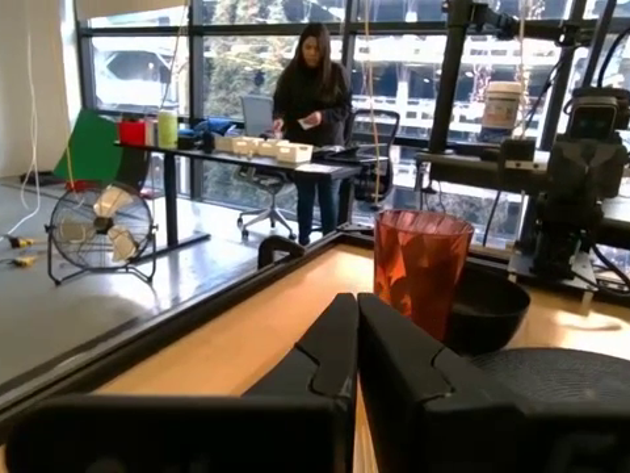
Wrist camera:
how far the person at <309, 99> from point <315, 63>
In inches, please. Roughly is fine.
About 9 in apart.
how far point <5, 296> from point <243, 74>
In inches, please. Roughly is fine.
About 105 in apart.
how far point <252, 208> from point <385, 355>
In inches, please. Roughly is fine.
About 161 in apart.
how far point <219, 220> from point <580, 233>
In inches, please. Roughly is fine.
About 140 in apart.
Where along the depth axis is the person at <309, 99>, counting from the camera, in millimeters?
Roughly 2725 mm.
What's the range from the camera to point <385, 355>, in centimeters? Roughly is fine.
It's about 7 cm away.
